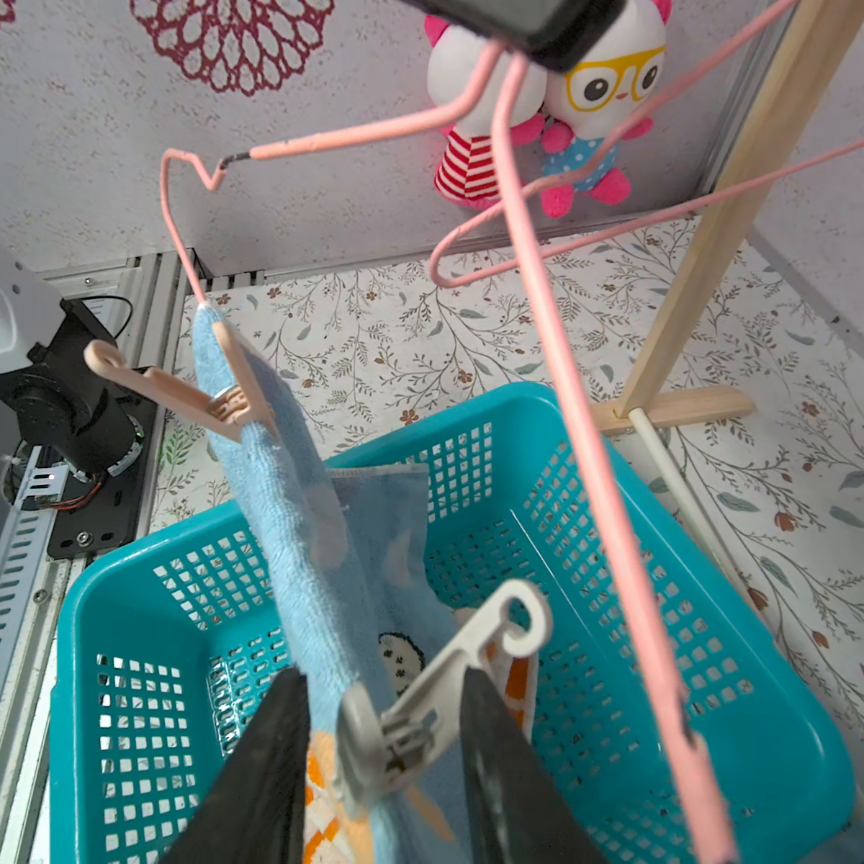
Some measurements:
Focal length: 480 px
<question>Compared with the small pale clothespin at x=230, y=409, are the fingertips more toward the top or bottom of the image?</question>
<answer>Bottom.</answer>
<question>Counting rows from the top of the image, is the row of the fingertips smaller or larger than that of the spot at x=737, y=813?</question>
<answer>Smaller.</answer>
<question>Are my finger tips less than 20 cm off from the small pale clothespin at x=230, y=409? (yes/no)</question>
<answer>Yes.</answer>
